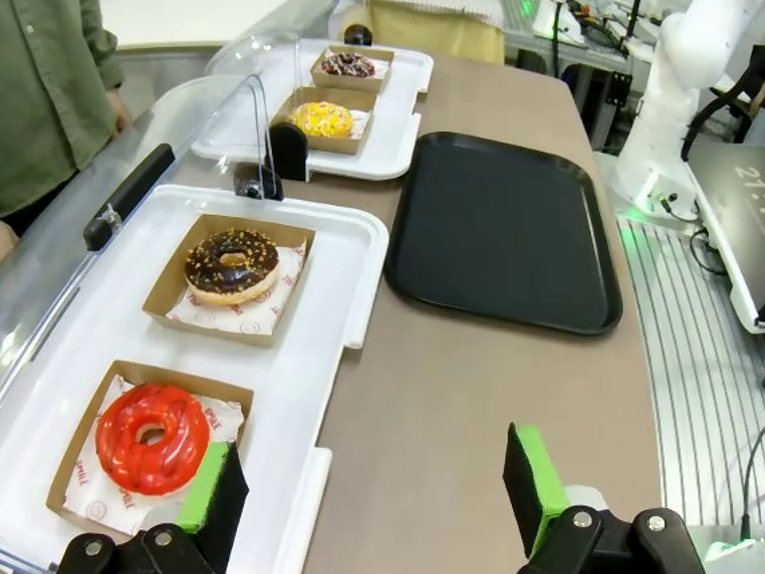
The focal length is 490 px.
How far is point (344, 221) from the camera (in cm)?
52.4
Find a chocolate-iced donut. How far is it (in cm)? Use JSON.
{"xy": [233, 266], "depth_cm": 44.9}
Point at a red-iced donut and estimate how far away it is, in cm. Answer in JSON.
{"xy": [158, 467], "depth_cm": 31.8}
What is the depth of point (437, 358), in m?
0.43
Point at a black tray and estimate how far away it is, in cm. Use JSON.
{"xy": [499, 231], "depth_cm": 55.2}
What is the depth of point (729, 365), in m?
0.58
